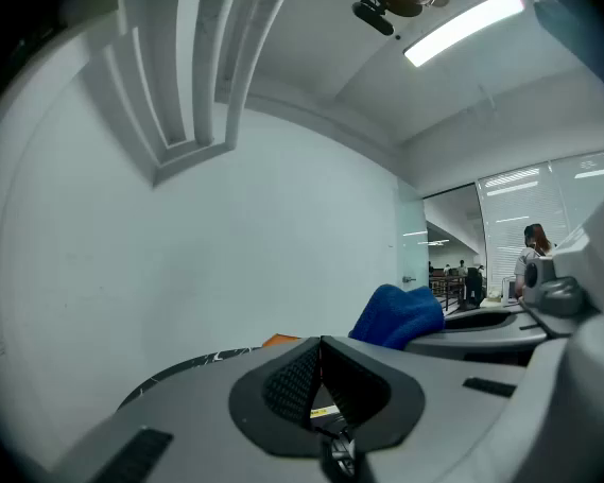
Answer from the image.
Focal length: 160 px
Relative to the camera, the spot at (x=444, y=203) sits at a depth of two hundred sixty-nine centimetres.
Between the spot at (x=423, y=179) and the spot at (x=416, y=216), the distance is sixty-seven centimetres.
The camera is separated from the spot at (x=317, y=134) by one hundred fifty-six centimetres.
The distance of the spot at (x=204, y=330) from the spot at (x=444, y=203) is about four hundred thirty-seven centimetres.
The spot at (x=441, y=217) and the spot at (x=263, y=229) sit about three hundred forty-four centimetres from each other.
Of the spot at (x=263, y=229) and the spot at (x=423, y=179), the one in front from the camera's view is the spot at (x=263, y=229).
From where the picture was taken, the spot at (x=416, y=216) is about two hundred eleven centimetres away.
